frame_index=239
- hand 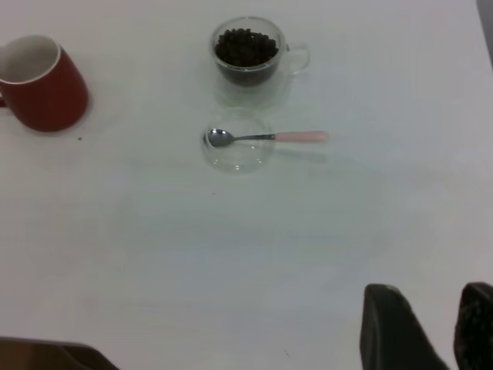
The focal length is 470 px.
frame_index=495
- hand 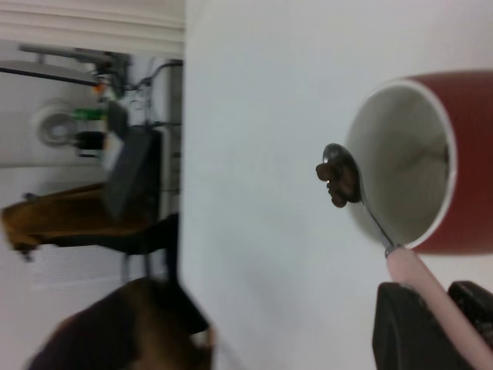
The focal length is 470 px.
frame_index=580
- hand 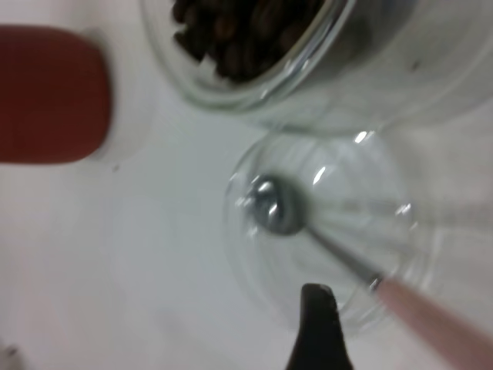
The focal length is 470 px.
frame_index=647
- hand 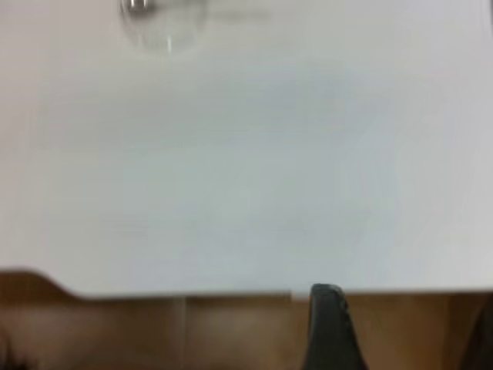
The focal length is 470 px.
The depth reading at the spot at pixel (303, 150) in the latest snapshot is 45 centimetres.
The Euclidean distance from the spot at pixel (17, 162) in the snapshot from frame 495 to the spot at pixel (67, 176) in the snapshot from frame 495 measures 28 centimetres.
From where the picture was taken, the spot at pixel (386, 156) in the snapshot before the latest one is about 18 centimetres away.
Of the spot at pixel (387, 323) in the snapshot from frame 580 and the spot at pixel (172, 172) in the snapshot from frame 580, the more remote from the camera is the spot at pixel (172, 172) in the snapshot from frame 580.
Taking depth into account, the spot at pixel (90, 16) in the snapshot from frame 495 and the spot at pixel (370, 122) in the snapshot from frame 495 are 62 centimetres apart.
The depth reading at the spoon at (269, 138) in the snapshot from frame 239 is 57 centimetres.
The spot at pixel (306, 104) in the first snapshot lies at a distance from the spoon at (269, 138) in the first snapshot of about 7 centimetres.
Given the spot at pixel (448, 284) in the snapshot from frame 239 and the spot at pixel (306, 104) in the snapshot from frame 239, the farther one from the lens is the spot at pixel (306, 104) in the snapshot from frame 239.
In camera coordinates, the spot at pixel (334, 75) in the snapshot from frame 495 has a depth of 41 centimetres.
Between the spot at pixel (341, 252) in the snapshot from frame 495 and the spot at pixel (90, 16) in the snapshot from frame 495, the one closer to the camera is the spot at pixel (341, 252) in the snapshot from frame 495.
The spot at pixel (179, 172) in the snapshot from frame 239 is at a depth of 55 centimetres.
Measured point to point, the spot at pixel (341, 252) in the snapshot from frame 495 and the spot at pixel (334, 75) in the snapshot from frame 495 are 15 centimetres apart.
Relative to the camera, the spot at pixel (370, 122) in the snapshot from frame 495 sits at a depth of 24 centimetres.
